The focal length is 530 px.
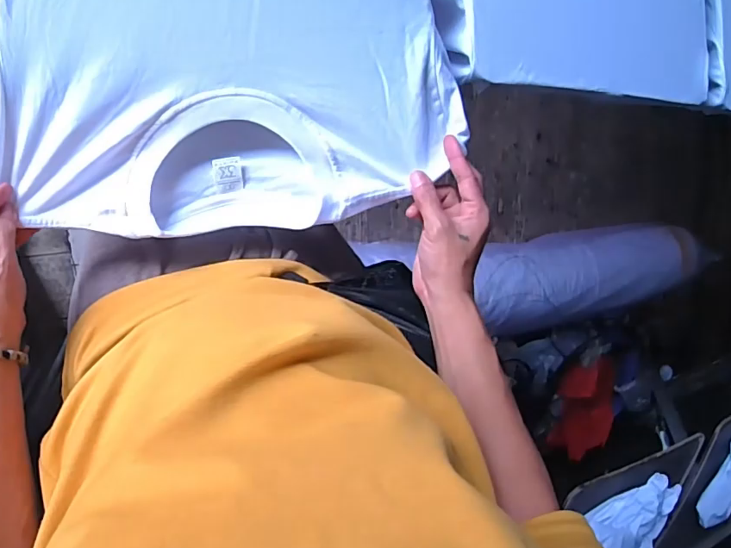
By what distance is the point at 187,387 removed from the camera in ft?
0.979

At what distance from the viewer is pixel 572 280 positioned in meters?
1.508

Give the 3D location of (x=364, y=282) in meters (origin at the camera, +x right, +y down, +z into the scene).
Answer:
(-0.001, 0.009, 0.540)

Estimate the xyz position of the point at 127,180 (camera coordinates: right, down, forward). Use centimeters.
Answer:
(-20.8, -8.4, 42.9)

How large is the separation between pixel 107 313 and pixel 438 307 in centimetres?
30.1

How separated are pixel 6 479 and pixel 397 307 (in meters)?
0.383

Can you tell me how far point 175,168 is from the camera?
447 millimetres

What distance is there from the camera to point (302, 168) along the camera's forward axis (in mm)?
483

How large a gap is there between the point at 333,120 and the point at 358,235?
3.070 feet

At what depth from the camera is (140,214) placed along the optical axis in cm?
42.5

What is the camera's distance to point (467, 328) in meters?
0.469

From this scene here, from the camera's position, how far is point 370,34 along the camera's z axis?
0.454 meters

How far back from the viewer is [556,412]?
1.592m

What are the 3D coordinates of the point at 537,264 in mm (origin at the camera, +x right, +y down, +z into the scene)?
(512, -23, 1497)

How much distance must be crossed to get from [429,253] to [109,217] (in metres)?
0.289

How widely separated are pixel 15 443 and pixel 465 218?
1.453 feet

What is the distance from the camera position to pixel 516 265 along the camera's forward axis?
1.472m
